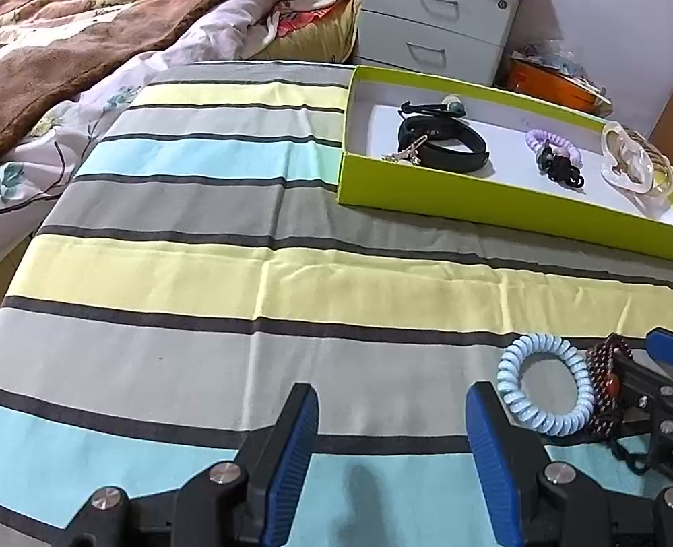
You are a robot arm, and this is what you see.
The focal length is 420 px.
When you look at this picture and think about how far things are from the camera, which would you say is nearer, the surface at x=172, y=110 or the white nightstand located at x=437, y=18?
The surface at x=172, y=110

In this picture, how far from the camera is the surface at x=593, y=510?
Approx. 5.8 centimetres

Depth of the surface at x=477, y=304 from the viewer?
Approx. 19.8 centimetres

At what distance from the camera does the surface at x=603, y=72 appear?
Approx. 109.9 centimetres

